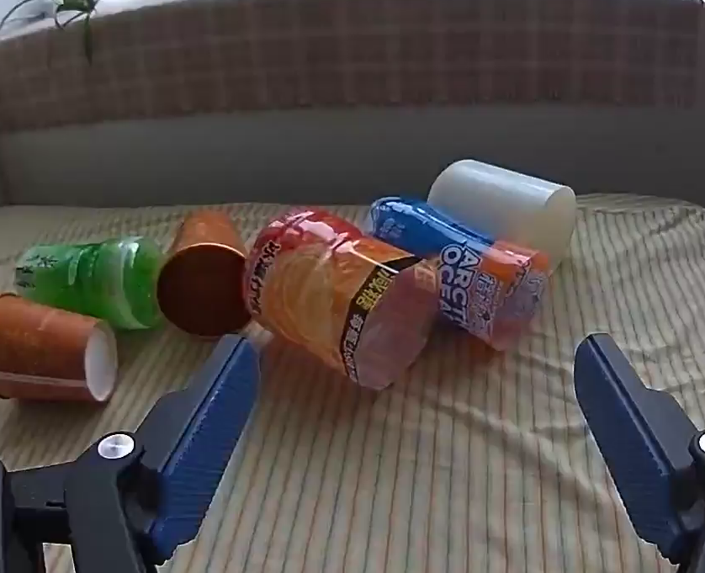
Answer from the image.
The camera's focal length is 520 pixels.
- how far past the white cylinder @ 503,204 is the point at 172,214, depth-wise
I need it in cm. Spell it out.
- sixteen centimetres
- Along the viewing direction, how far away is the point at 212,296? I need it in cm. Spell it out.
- thirty-six centimetres
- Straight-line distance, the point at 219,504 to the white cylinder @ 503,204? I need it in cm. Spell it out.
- twenty-six centimetres
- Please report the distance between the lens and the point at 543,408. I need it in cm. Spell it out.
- twenty-eight centimetres
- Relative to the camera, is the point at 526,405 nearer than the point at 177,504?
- no
